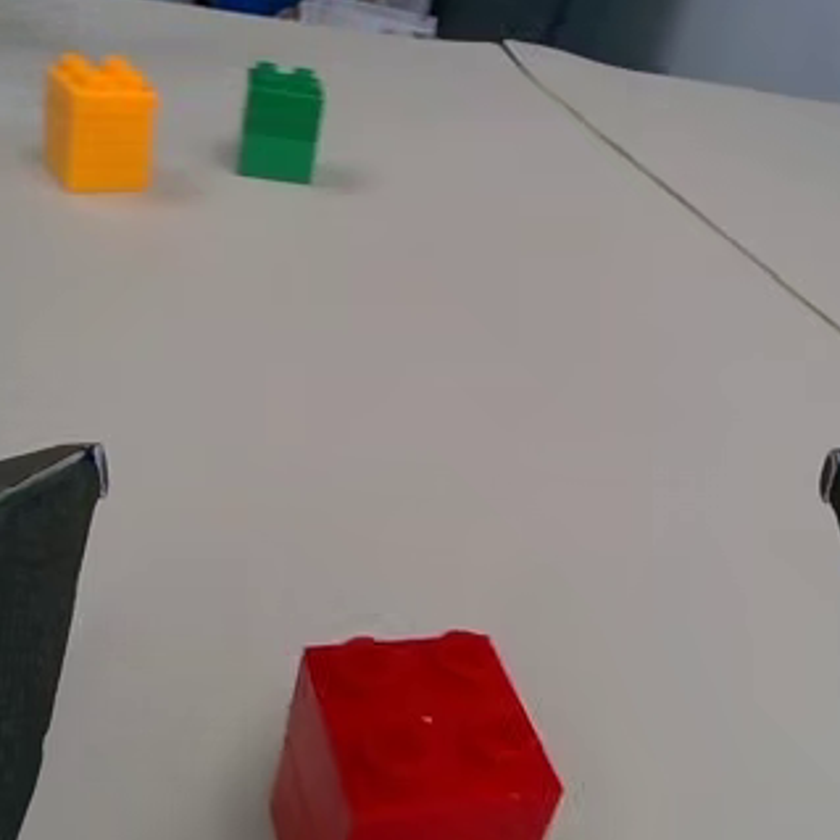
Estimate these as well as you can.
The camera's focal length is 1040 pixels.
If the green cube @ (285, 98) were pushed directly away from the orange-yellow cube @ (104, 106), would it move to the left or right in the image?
right
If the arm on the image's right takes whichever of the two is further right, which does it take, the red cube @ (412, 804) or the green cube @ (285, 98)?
the red cube
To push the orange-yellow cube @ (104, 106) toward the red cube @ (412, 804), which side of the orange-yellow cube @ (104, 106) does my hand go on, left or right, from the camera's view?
left
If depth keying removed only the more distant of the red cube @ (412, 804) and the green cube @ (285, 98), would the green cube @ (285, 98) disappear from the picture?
yes
